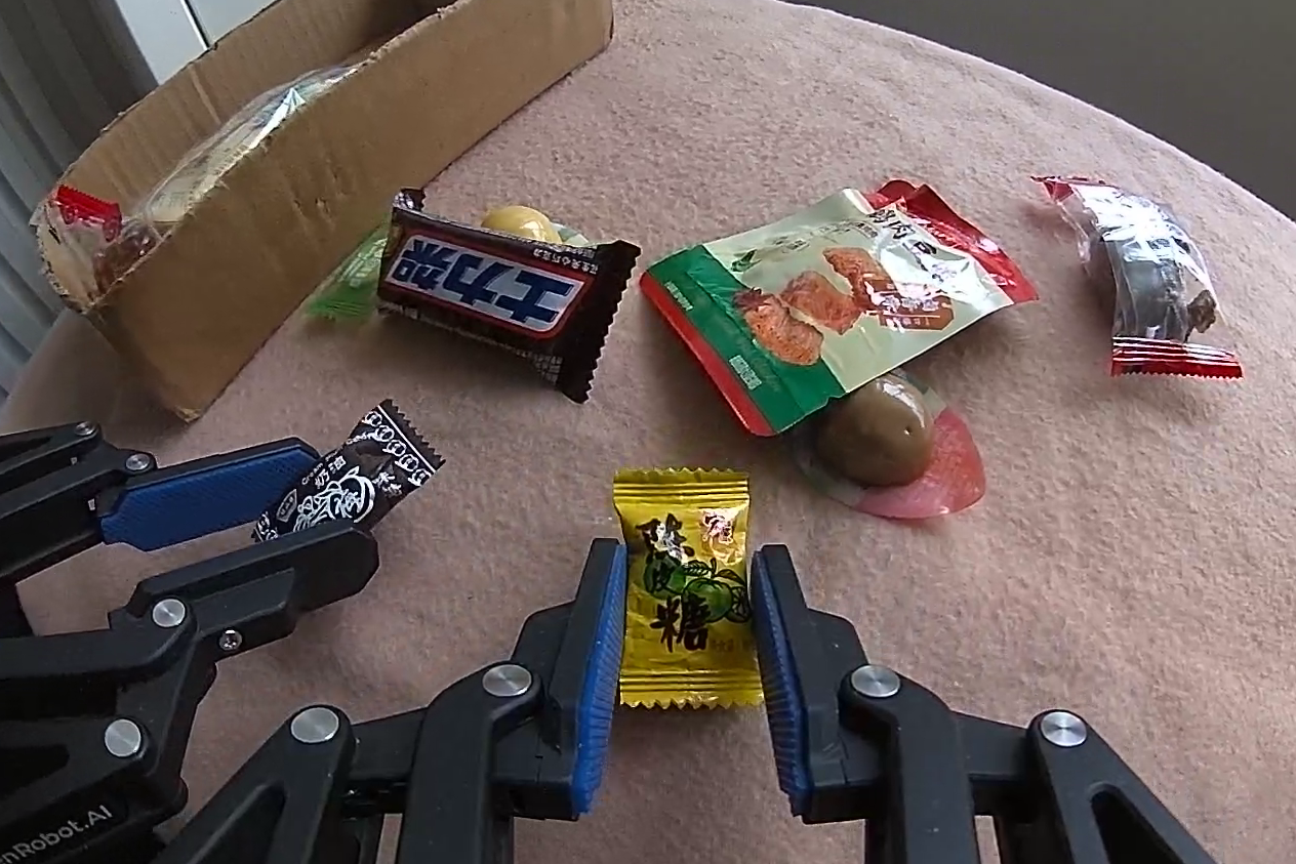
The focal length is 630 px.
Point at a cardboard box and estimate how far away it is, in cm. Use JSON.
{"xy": [475, 18], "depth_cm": 18.4}
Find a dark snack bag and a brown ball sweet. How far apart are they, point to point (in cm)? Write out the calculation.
Dark snack bag: at (526, 296), depth ≈ 15.1 cm
Brown ball sweet: at (874, 435), depth ≈ 13.3 cm
Difference in the image plane ≈ 8.6 cm
Depth difference = 15.1 - 13.3 = 1.8 cm
Straight-line distance = sqrt(difference in the image plane^2 + depth difference^2) = sqrt(8.6^2 + 1.8^2) = 8.8 cm
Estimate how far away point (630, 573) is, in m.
0.118
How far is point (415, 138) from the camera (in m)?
0.196
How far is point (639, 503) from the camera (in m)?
0.122
